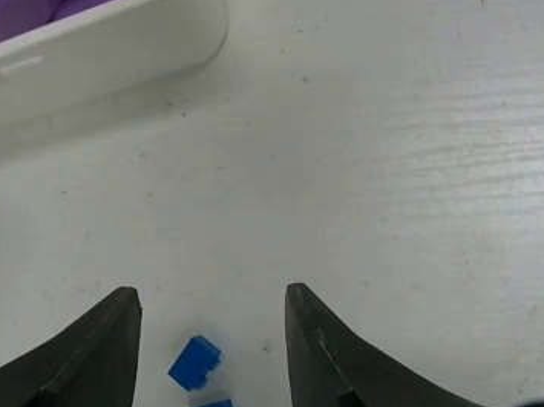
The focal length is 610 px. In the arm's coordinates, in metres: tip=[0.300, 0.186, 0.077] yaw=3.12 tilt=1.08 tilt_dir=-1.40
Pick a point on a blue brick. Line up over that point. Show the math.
Blue brick: pixel (196, 360)
Spot straight below the gripper: (276, 304)
Error right in the picture ≈ -0.026 m
Error up in the picture ≈ -0.019 m
Picture right, in the arm's axes = (cos(yaw), sin(yaw)) = (cos(3.12), sin(3.12)) = (-1.000, 0.022)
Picture up, in the arm's axes = (-sin(yaw), cos(yaw)) = (-0.022, -1.000)
Move = error right * picture right + error up * picture up = -0.026 * (-1.000, 0.022) + (-0.019) * (-0.022, -1.000) = (0.026, 0.018) m
New position = tip + move = (0.300, 0.186) + (0.026, 0.018) = (0.326, 0.204) m
Length of the move = sqrt(0.026^2 + 0.018^2) = 0.032 m
Lined up to begin with (within 0.02 m)? 0.032 >= 0.02, so no
